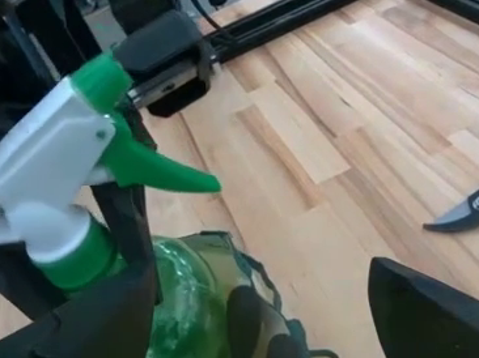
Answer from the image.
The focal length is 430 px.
The along-axis distance from the fingertips to the green spray bottle at pixel [182, 309] works out to 7.0 cm.
I need to move sideways to line up with the green spray bottle at pixel [182, 309], and the move is 3.0 cm to the left.
In the gripper frame, the vertical correction needed to align with the green spray bottle at pixel [182, 309] is 5.8 cm down.
